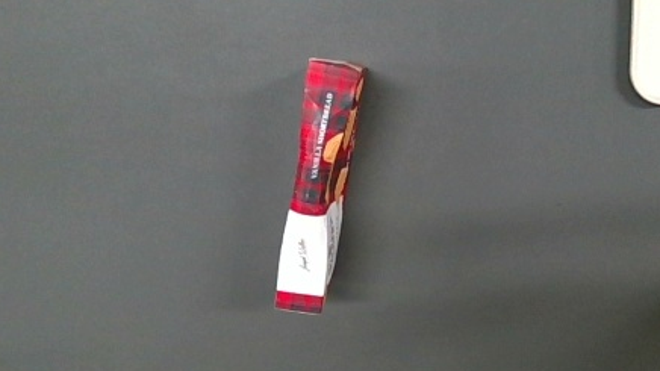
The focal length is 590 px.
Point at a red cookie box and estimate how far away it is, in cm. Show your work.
Position in the image: (320, 185)
Opposite edges: (300, 312), (337, 61)
Apparent size = √((337 - 300)² + (312 - 61)²) = 254 px
Physical size ≈ 22.1 cm
Distance = focal length · physical size / apparent size = 590 · 22.1 / 254 = 51.3 cm
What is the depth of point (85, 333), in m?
0.623
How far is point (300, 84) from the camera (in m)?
0.548
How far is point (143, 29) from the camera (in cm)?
53.5
